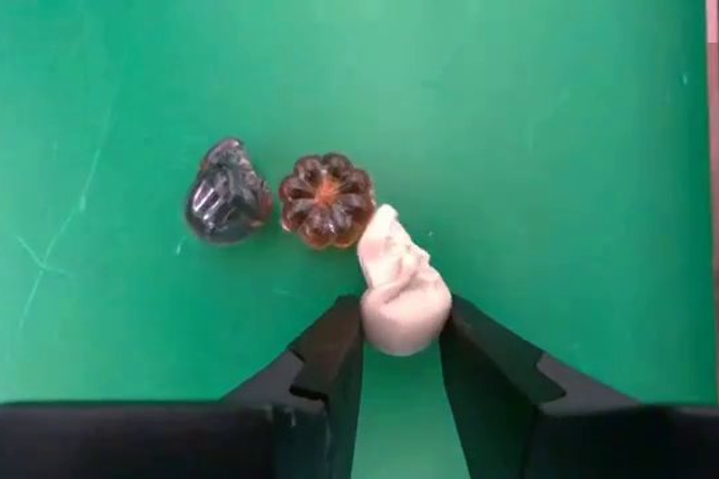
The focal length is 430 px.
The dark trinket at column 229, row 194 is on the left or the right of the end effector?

Left for the dark trinket at column 229, row 194.

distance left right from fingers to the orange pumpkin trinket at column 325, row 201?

Roughly 1.9 centimeters to the left.

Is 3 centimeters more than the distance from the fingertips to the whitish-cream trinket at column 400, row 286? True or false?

true

